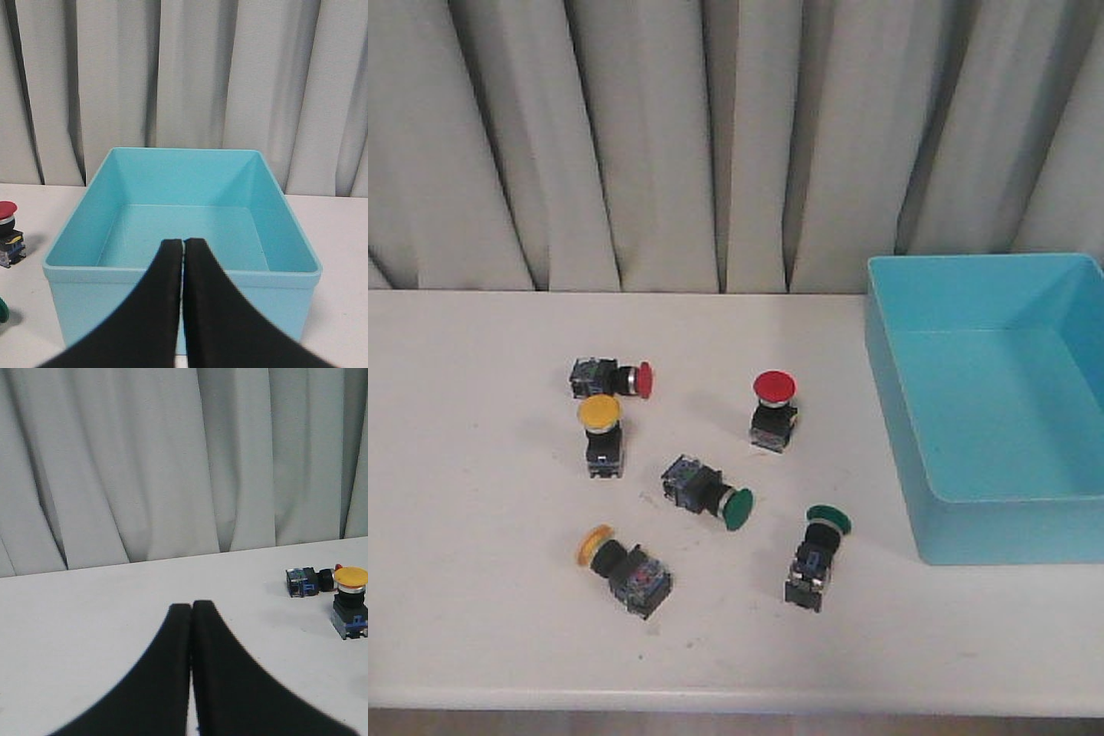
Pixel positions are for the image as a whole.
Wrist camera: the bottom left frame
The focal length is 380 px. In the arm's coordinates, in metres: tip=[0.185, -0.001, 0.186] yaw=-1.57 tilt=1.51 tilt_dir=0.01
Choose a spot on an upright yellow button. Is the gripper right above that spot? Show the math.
Upright yellow button: at (352, 602)
Spot straight below the gripper: (199, 644)
Gap right in the image ≈ 0.162 m
Gap up in the image ≈ 0.249 m
Image right, in the arm's axes = (cos(yaw), sin(yaw)) = (cos(-1.57), sin(-1.57)) = (0.001, -1.000)
Image up, in the arm's axes = (-sin(yaw), cos(yaw)) = (1.000, 0.001)
Move = gap right × image right + gap up × image up = 0.162 × (0.001, -1.000) + 0.249 × (1.000, 0.001) = (0.249, -0.162) m
Target = tip + move = (0.185, -0.001) + (0.249, -0.162) = (0.434, -0.163) m
Distance to move = √(0.249² + (-0.162)²) = 0.297 m
Lined up (within 0.02 m)? 0.297 ≥ 0.02, so no
